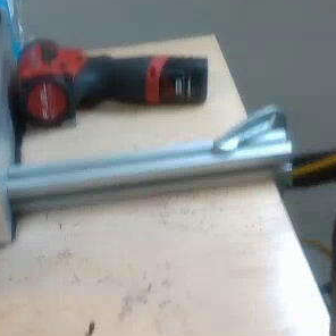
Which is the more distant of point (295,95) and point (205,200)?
Point (295,95)
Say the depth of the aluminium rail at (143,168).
583 mm
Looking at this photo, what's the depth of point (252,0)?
1268 mm
